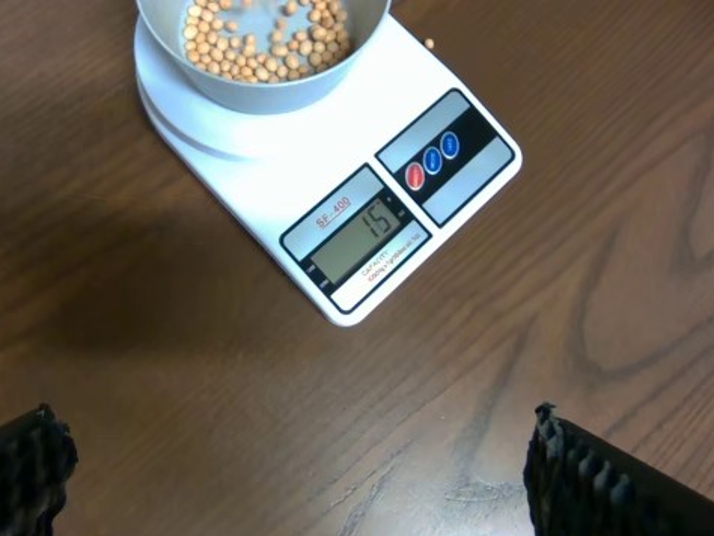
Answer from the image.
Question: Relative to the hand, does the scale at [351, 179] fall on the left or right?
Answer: Should be right.

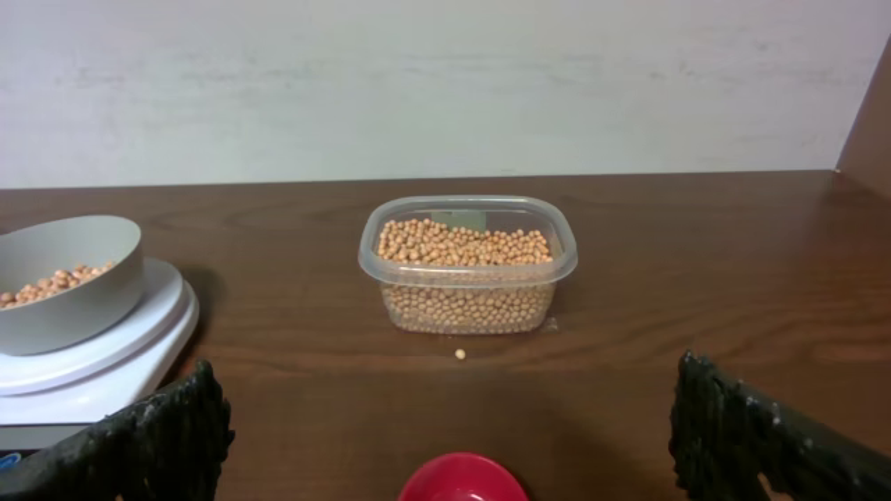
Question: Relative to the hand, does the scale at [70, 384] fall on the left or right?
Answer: Should be left.

